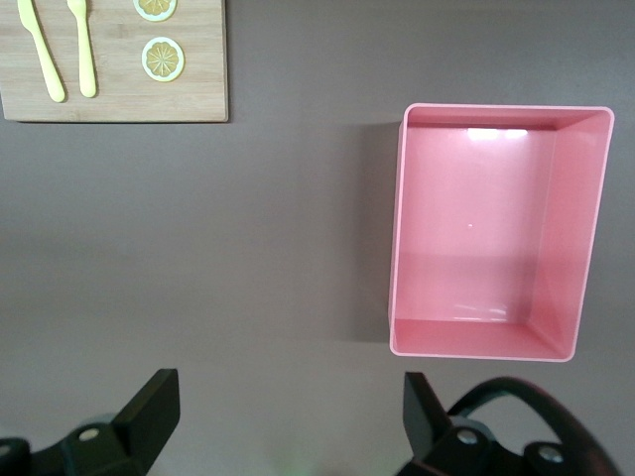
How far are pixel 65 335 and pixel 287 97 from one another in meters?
0.535

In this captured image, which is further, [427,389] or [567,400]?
[567,400]

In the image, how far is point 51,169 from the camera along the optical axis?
58.6 cm

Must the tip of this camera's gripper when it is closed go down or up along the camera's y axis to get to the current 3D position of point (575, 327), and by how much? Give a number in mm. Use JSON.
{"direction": "down", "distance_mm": 55}

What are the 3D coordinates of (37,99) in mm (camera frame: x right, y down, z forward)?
(-413, -204, 554)

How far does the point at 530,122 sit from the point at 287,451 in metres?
0.647

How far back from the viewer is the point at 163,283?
2.010ft

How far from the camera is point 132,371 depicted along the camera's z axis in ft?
2.122

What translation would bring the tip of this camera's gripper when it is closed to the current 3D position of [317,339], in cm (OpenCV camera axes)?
(0.6, 10.1, 45.4)

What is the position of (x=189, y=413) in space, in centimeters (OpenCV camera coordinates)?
(-22.6, 29.9, 65.7)

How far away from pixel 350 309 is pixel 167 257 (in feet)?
0.988

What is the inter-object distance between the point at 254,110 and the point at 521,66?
377mm

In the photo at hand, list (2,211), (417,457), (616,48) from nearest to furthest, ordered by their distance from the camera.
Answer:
(417,457) < (616,48) < (2,211)

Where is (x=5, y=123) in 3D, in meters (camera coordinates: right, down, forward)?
(-0.476, -0.176, 0.576)

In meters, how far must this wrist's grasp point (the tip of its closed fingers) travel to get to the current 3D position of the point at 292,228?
0.429

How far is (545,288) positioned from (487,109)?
28.4cm

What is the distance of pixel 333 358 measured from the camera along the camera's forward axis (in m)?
0.623

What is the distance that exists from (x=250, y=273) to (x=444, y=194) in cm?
31.7

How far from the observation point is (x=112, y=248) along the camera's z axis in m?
0.606

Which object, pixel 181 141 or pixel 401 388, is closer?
pixel 181 141

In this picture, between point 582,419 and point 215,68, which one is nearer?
point 215,68

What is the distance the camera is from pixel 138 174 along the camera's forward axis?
581mm

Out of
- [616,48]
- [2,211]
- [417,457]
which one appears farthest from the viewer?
[2,211]

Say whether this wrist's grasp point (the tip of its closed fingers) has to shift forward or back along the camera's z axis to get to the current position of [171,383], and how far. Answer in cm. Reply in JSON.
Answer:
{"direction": "back", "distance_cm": 2.2}

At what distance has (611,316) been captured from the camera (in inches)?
23.06

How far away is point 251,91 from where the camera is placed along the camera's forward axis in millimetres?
549

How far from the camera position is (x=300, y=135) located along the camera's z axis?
1.830 feet
